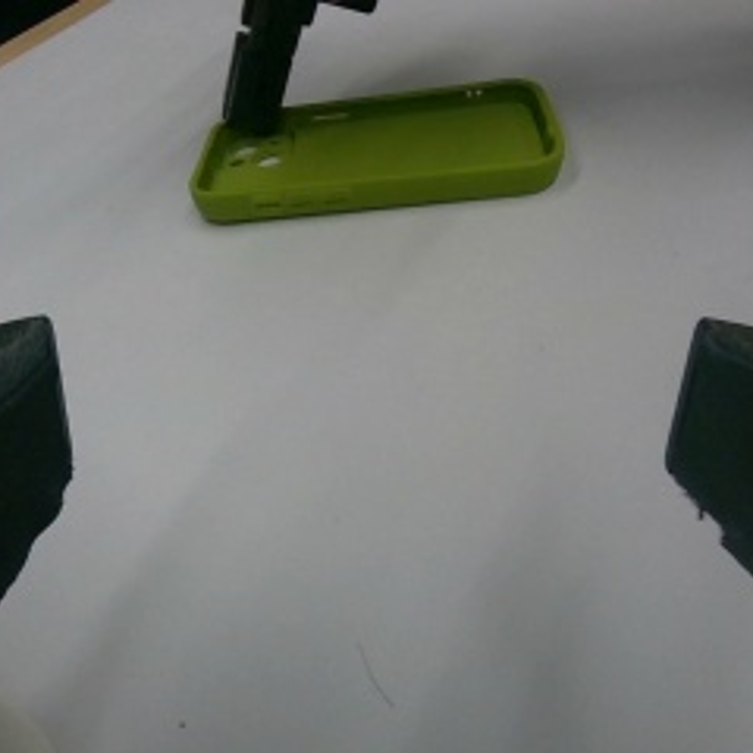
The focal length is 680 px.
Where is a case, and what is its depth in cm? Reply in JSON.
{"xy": [412, 145], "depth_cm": 30.4}
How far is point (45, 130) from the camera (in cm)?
39.1
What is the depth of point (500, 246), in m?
0.25
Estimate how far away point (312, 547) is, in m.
0.18
